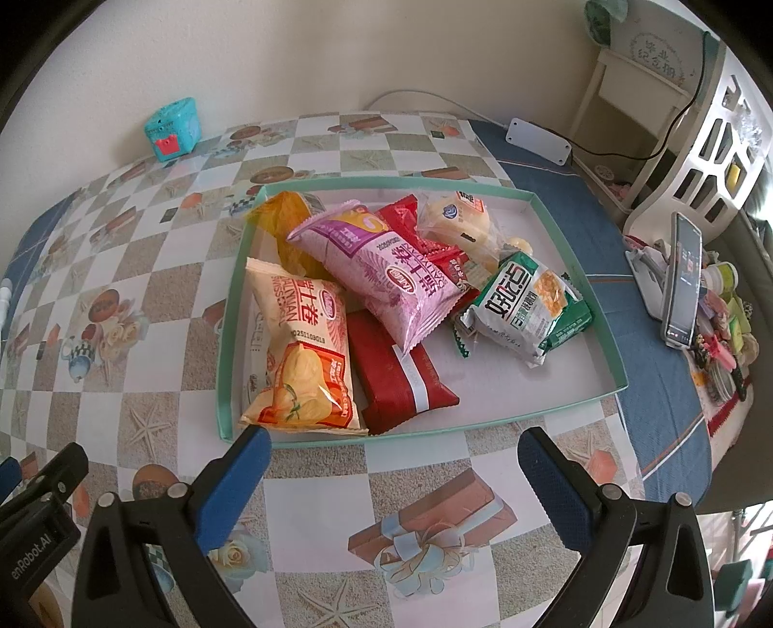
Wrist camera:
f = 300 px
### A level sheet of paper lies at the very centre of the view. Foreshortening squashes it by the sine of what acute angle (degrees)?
58

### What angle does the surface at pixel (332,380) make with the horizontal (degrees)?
54

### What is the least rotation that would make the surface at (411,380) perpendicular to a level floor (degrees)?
86

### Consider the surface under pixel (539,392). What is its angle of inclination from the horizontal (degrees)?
1

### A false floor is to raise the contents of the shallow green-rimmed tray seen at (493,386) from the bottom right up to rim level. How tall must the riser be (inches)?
1.0

